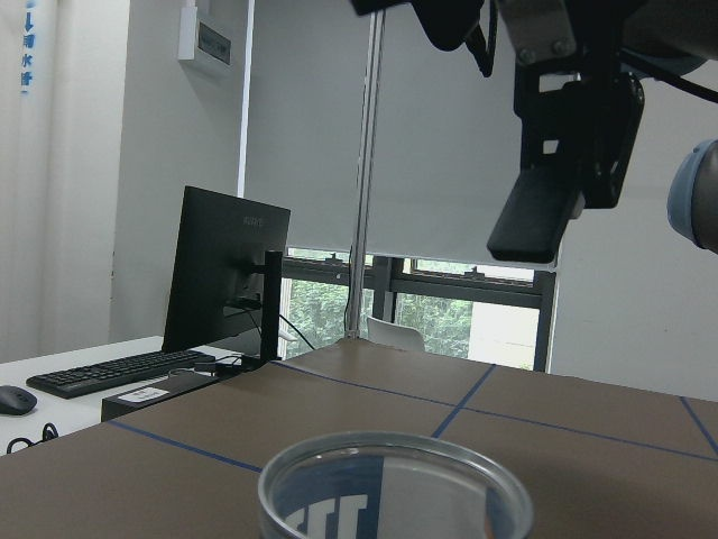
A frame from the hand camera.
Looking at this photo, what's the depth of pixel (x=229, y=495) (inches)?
~21.3 inches

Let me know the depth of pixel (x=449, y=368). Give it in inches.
~46.4 inches

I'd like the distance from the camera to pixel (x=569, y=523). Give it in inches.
~21.5 inches

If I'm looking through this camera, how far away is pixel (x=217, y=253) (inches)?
~42.2 inches

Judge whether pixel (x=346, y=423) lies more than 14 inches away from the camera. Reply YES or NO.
YES

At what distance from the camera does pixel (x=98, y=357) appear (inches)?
~54.5 inches

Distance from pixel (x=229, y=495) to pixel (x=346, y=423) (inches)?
~10.3 inches

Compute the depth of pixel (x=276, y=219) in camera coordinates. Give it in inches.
~53.0 inches

